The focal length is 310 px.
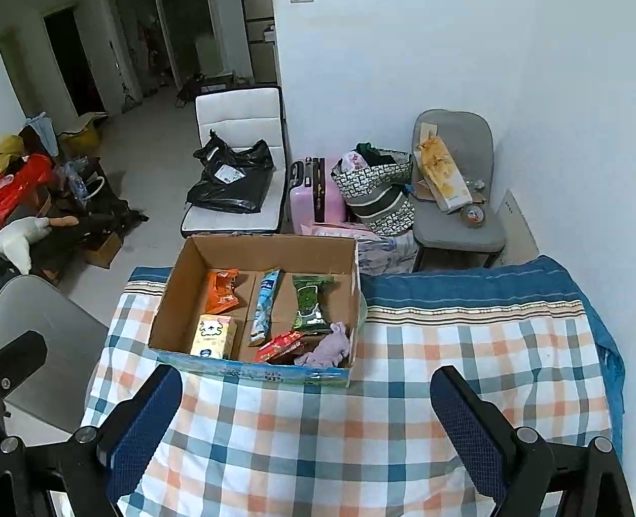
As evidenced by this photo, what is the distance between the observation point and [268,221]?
1.243 m

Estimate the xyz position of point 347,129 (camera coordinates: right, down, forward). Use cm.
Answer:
(14.0, -58.5, 133.8)

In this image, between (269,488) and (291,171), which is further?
(291,171)

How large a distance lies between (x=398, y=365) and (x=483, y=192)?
1.125 meters

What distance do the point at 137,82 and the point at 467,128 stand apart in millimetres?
5170

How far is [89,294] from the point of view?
1628 millimetres

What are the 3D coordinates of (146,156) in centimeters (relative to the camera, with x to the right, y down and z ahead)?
(-175.2, -108.9, 278.6)

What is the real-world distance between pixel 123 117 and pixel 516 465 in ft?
17.033

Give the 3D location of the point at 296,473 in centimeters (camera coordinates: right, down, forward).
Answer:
(-2.8, 32.9, 40.0)

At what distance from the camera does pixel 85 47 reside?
301.4cm

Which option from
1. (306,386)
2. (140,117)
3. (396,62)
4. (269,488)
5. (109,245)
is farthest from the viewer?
(140,117)

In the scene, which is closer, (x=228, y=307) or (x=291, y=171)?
(x=228, y=307)

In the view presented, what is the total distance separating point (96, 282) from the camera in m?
1.686

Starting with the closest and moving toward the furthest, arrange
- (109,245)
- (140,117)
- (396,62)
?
(396,62) → (109,245) → (140,117)

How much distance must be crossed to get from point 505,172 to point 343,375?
1206mm

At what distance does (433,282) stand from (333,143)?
0.974 metres

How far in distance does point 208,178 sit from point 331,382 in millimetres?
1161

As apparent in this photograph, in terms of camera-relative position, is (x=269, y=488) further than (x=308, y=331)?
No

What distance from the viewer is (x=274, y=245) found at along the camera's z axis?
0.618m

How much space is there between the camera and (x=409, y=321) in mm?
576

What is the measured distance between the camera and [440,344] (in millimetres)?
538

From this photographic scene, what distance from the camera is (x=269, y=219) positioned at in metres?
1.251

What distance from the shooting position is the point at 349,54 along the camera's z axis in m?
1.082
